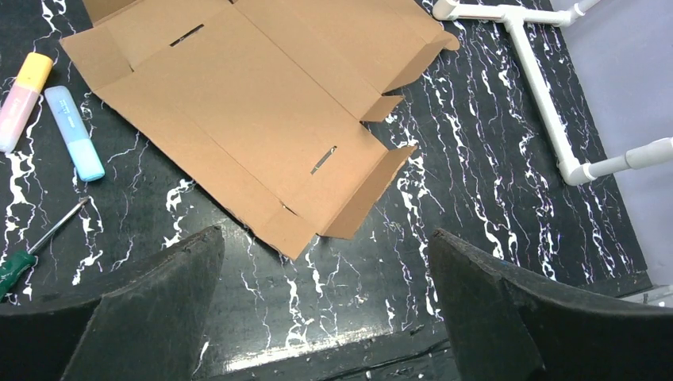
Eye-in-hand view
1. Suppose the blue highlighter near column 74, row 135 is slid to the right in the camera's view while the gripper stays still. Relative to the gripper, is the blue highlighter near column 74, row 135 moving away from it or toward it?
Toward it.
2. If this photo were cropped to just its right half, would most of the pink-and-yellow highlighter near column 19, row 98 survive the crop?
No.
